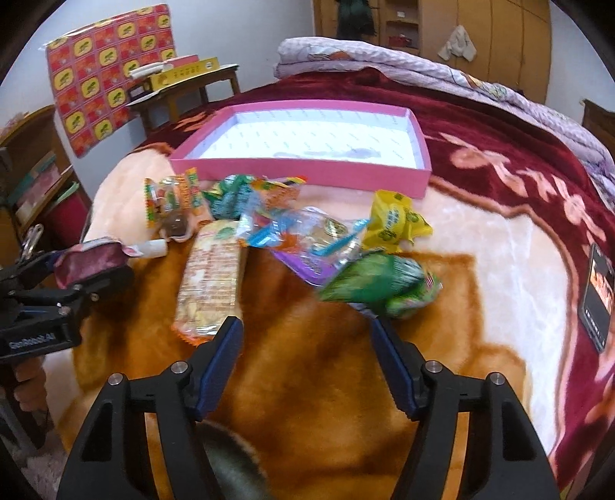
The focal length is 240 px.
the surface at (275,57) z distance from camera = 1.844 m.
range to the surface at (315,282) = 0.142 m.
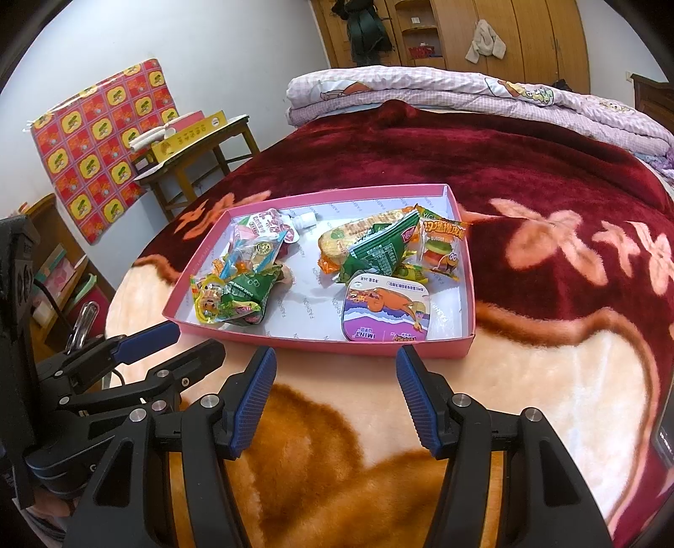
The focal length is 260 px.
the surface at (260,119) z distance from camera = 1.796 m.
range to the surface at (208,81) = 1.220 m.
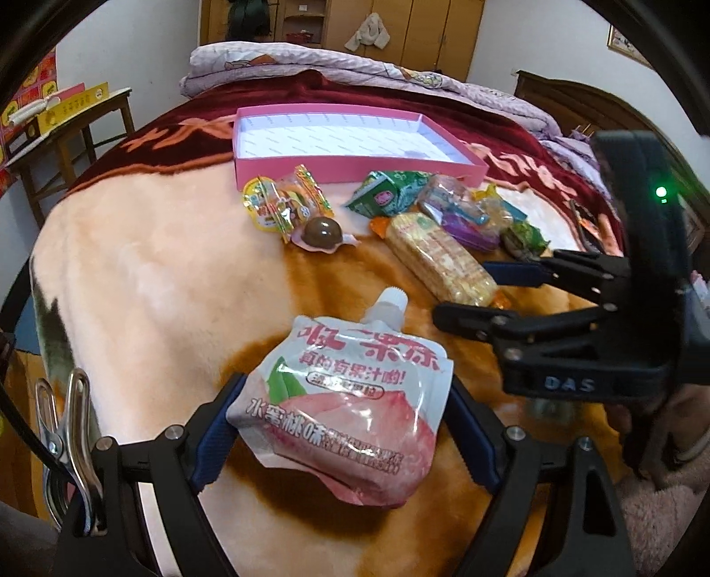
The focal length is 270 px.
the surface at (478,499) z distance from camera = 0.102 m.
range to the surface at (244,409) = 0.083 m.
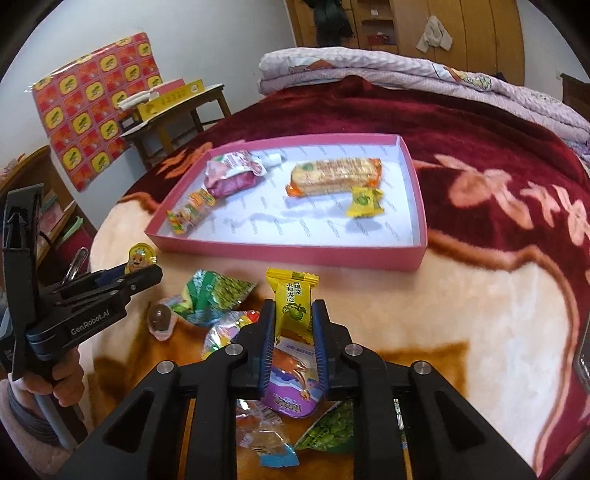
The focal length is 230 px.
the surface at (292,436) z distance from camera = 0.109 m.
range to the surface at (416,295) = 0.151 m.
